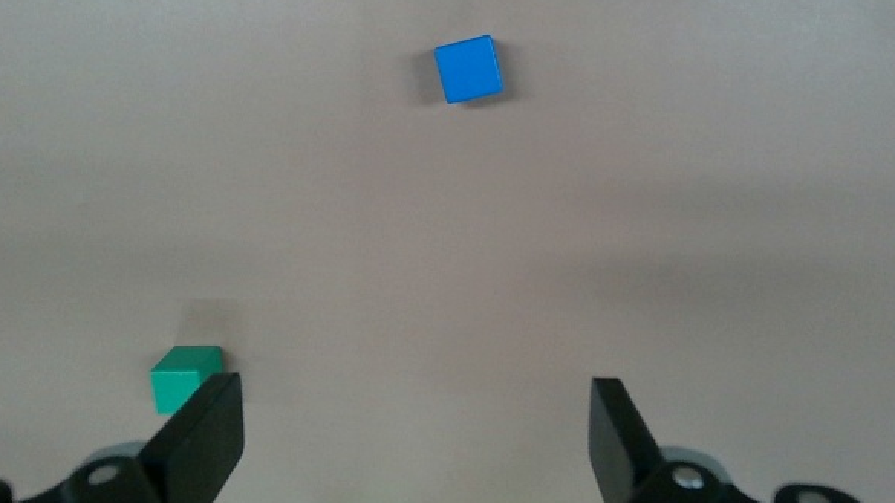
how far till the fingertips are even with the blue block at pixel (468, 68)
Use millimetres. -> approx. 356 millimetres
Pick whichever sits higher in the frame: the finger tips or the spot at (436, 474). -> the finger tips
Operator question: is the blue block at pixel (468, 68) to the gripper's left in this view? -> nope
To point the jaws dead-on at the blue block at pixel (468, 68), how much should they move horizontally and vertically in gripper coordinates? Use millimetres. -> right 21 millimetres, up 112 millimetres
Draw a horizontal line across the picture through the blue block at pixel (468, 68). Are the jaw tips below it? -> yep
